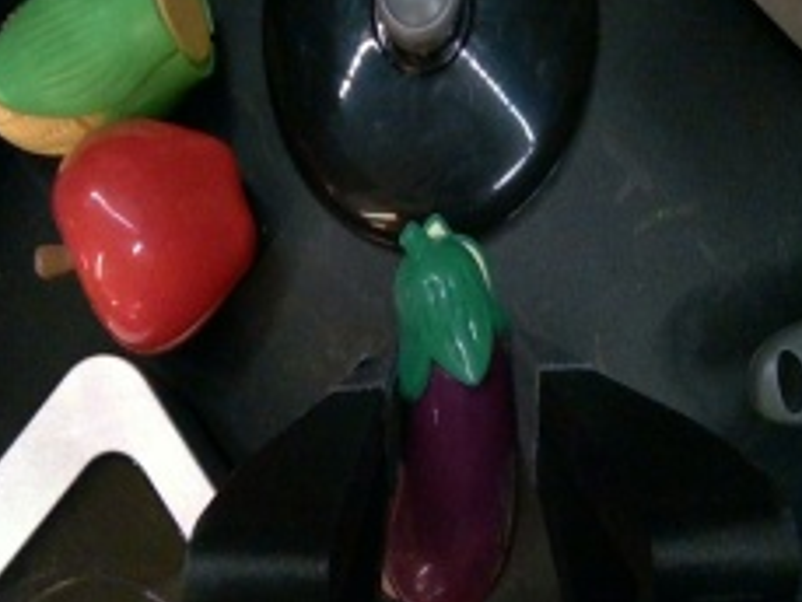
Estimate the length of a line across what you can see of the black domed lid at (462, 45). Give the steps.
Real size ≈ 11.0 cm
Edges: (267, 45), (593, 45)
Size in pixels = 593 − 267 = 326 px
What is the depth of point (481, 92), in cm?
17.8
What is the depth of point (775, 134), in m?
0.18
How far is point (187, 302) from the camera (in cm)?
16.0
